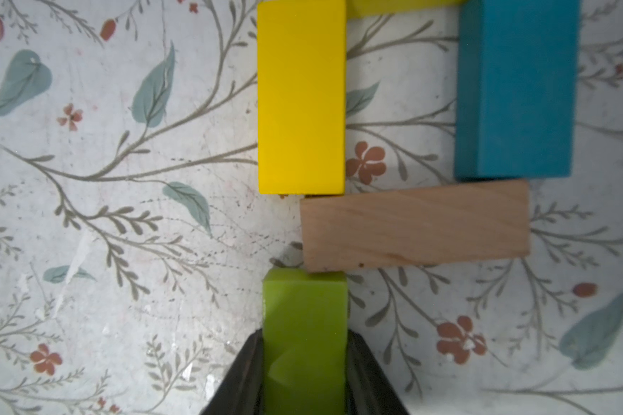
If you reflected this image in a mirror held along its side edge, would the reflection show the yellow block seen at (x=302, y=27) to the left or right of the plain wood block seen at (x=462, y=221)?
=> right
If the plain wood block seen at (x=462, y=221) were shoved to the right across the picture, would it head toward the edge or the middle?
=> the edge
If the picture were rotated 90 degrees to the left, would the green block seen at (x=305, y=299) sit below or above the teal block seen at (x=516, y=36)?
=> below
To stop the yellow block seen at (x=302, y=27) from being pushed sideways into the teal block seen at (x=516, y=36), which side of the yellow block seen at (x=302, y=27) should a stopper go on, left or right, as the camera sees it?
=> right
